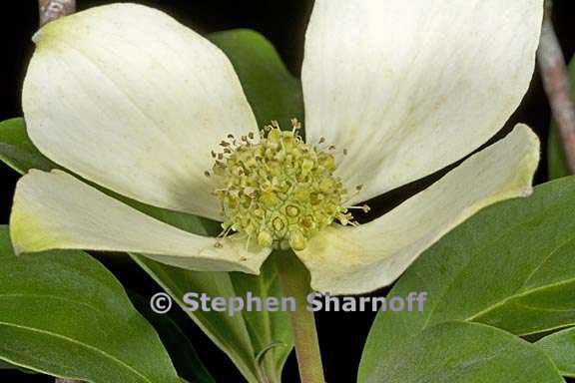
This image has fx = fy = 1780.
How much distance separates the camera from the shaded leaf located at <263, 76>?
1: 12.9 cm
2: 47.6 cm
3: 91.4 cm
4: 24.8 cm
4
